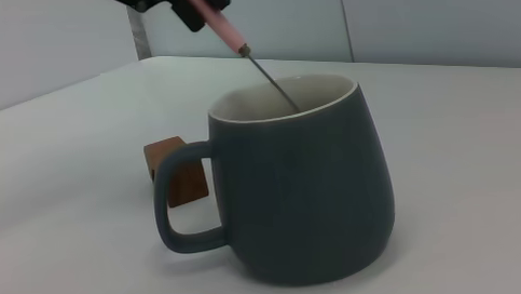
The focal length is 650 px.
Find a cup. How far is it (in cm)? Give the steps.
Pixel: (303, 181)
Edges: (156, 217), (385, 161)
Size in the image = √((385 − 156)² + (217 − 161)²) = 236 px
True size ≈ 12.2 cm
Distance = focal length × true size ÷ size in the image = 650 × 12.2 ÷ 236 = 33.6 cm
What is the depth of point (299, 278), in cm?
32.4
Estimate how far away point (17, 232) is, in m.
0.47
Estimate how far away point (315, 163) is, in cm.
30.9
